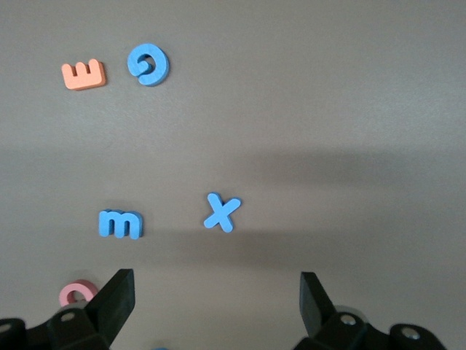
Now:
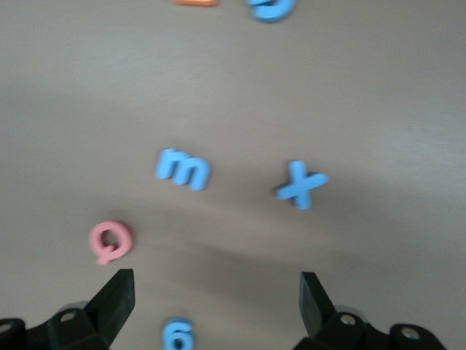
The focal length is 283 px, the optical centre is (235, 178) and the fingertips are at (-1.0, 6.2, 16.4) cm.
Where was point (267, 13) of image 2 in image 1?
[151, 79]
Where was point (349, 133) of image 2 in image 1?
[250, 158]
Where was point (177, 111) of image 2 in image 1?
[102, 177]
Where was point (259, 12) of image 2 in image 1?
[144, 79]
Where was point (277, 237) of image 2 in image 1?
[215, 260]
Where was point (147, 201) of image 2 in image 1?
[99, 258]
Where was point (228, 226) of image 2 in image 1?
[172, 261]
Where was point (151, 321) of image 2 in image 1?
out of view
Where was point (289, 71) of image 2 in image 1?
[184, 121]
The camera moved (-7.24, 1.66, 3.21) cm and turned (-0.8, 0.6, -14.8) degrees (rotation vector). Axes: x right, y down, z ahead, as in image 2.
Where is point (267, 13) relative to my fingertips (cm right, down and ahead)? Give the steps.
In image 1: (151, 79)
Lens distortion: small
With the camera's turn undone = (151, 79) rotated by (0.8, -0.6, 14.8) degrees = (176, 56)
Shift in x = 176 - 267 = -91 px
Pixels from centre = 176 - 235 = -59 px
Depth = (focal length * move right - pixels from centre * move ahead) / shift = (283 * (-7.24) - (-59) * 3.21) / (-91) = (-2048.92 - (-189.39)) / (-91) = -1859.53 / (-91) = 20.4 cm
Right of the camera = (x - centre x) * depth / focal length = (267 - 235) * 20.4 / 283 = 2.3 cm
Down from the camera = (y - centre y) * depth / focal length = (13 - 178) * 20.4 / 283 = -11.9 cm
From the fingertips = (right, down, depth) - fingertips = (2.3, -11.9, 20.4) - (-1.0, 6.2, 16.4) = (3.3, -18.1, 4.0) cm
Between the fingers? no
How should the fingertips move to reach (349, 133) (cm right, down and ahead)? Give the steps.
In image 1: (250, 158)
Lens distortion: small
With the camera's turn undone = (250, 158) rotated by (0.8, -0.6, 14.8) degrees = (252, 158)
Shift in x = 252 - 349 = -97 px
Pixels from centre = 252 - 235 = 17 px
Depth = (focal length * move right - pixels from centre * move ahead) / shift = (283 * (-7.24) - 17 * 3.21) / (-97) = (-2048.92 - 54.57) / (-97) = -2103.49 / (-97) = 21.7 cm
Right of the camera = (x - centre x) * depth / focal length = (349 - 235) * 21.7 / 283 = 8.7 cm
Down from the camera = (y - centre y) * depth / focal length = (133 - 178) * 21.7 / 283 = -3.5 cm
From the fingertips = (right, down, depth) - fingertips = (8.7, -3.5, 21.7) - (-1.0, 6.2, 16.4) = (9.7, -9.7, 5.3) cm
Between the fingers? no
